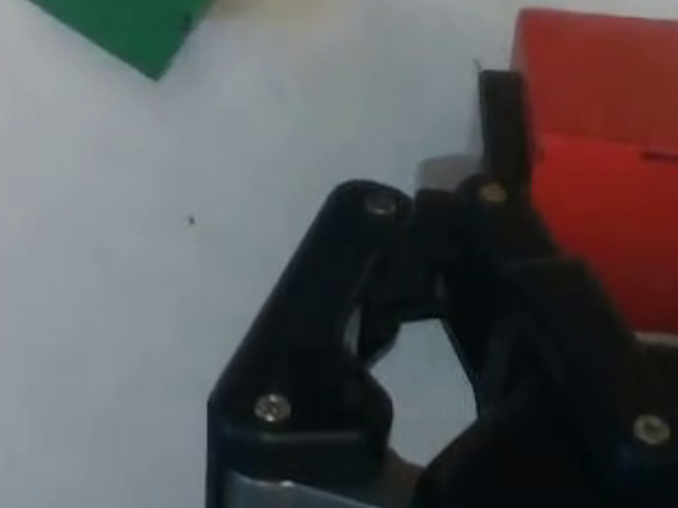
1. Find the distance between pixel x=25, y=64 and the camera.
About 43.7cm
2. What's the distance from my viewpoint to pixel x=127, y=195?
About 45.5cm
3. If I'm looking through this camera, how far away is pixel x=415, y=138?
About 42.6cm
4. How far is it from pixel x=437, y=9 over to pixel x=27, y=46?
About 13.1cm
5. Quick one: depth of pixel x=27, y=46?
About 43.4cm
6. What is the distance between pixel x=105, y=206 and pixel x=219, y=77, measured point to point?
About 6.5cm
